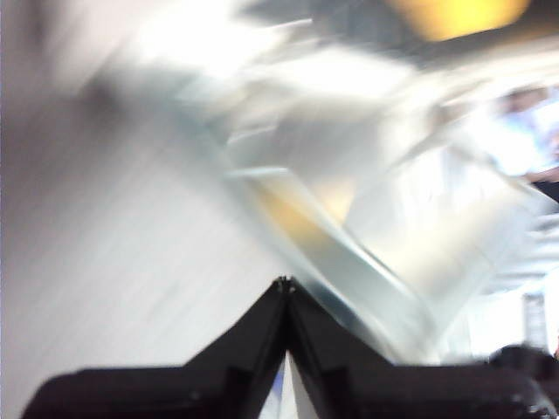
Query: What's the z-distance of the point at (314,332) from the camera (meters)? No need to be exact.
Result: roughly 0.09 meters
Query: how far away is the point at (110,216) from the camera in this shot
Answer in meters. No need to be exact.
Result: roughly 0.20 meters
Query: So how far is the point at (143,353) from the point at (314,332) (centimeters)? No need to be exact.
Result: roughly 15 centimeters
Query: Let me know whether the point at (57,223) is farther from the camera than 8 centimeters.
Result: yes
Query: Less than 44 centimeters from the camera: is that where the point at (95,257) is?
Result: yes
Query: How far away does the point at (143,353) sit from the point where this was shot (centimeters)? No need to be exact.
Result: roughly 21 centimeters
